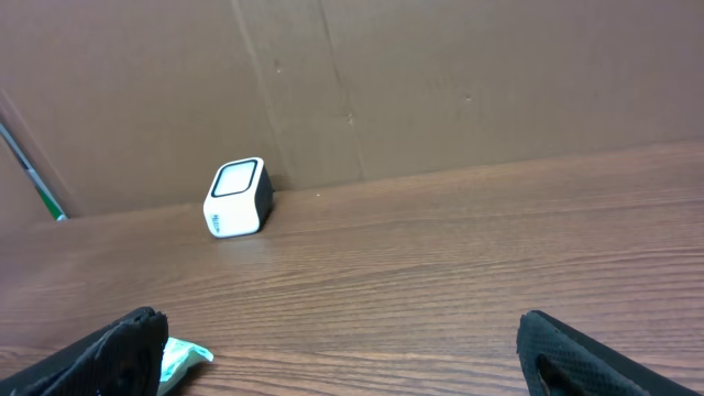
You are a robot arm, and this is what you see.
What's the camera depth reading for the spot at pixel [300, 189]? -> ~70.4 cm
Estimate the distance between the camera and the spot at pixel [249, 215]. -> ~55.5 cm
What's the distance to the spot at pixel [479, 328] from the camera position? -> ~30.7 cm
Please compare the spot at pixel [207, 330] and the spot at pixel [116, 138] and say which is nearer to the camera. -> the spot at pixel [207, 330]
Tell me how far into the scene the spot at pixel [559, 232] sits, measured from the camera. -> ~39.4 cm
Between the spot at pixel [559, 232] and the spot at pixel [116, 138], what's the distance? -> ~84.2 cm
